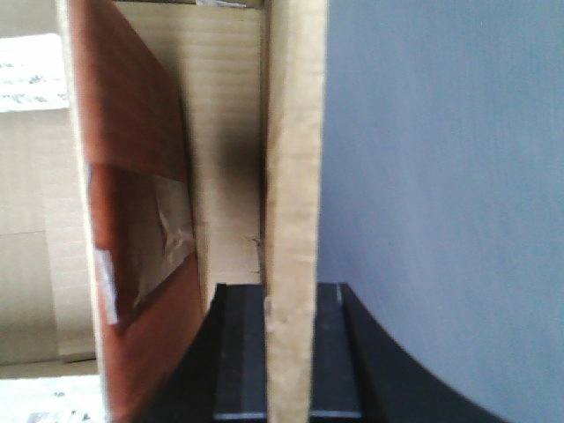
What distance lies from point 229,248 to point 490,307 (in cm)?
18.6

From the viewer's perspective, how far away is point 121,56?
12.3cm

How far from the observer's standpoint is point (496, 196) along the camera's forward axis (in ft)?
1.00

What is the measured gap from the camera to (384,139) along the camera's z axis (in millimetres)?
309

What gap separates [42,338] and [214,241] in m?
0.11

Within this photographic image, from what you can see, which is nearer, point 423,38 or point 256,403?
point 256,403

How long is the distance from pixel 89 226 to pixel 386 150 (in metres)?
0.25

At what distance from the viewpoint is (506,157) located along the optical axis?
307mm

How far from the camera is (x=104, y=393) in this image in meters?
0.10

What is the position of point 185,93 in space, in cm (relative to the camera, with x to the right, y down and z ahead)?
(-5.4, -5.8, 24.4)

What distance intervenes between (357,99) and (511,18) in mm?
125

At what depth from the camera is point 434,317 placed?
30.3 cm

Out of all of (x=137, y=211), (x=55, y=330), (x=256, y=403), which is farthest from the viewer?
(x=55, y=330)

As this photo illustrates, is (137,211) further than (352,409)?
Yes

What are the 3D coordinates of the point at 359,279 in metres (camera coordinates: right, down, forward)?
(0.055, 0.058, 0.305)

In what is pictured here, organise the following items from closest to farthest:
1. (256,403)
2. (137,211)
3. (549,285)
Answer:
(256,403), (137,211), (549,285)

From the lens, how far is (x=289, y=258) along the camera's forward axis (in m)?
0.07

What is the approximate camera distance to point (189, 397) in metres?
0.07

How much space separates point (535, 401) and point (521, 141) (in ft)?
0.59

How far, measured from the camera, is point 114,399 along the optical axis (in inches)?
3.97

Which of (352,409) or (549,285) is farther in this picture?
(549,285)

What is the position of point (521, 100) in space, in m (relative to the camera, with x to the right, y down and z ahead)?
(0.169, -0.069, 0.309)

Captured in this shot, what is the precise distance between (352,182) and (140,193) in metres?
0.20
